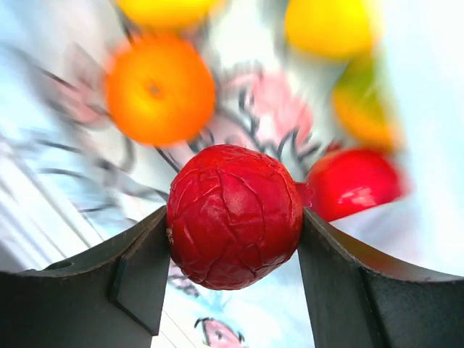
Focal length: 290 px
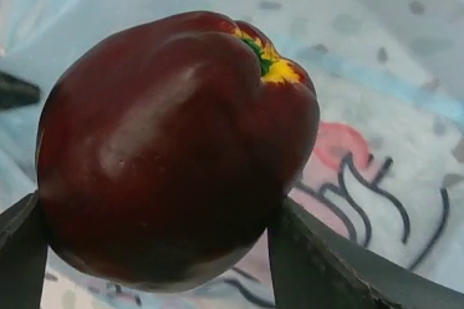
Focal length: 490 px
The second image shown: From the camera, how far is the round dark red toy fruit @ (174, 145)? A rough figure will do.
It's 11 centimeters away.
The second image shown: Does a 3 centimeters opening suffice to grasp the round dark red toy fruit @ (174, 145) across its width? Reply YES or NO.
NO
